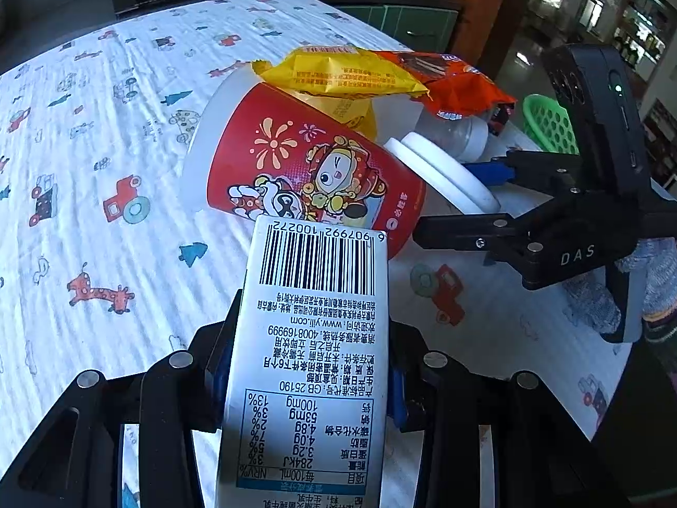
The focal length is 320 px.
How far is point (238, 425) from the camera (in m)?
0.07
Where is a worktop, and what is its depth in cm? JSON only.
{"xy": [46, 141], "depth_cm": 22.9}
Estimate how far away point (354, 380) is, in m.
0.08
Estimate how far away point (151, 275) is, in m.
0.17
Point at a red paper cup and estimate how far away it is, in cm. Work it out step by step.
Position in the image: (306, 172)
Endpoints: (198, 125), (400, 249)
Apparent size = sqrt((400 - 198)^2 + (249 - 125)^2) = 237 px
Real size: about 11.8 cm
Distance = focal length * real size / apparent size = 320 * 11.8 / 237 = 15.9 cm
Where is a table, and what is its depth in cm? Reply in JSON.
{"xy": [46, 172], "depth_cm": 20.7}
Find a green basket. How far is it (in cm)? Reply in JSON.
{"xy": [549, 123], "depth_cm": 48.7}
